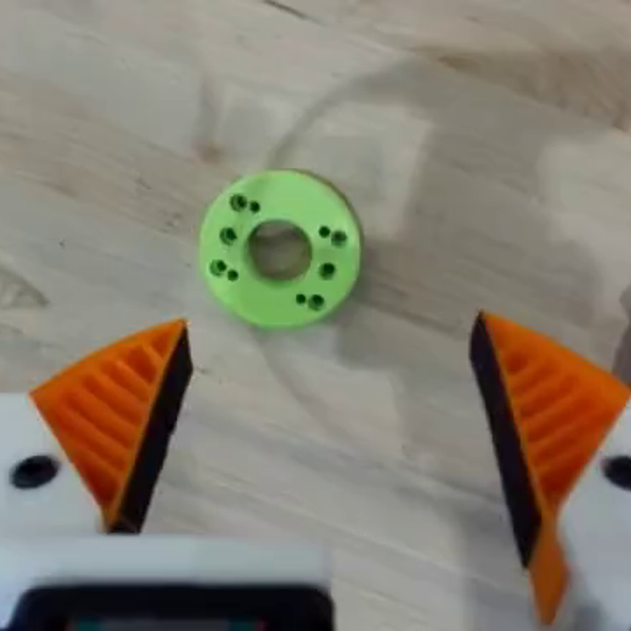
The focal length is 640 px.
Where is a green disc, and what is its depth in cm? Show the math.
Location: (279, 249)
Edge pixels: (200, 248), (360, 248)
Span in pixels = 360 - 200 = 160 px
True span ~ 8.7 cm
Distance = focal length * true span / span in pixels = 640 * 8.7 / 160 = 34.8 cm
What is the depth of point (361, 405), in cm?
39.0
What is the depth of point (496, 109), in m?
0.338
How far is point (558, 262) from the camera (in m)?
0.356
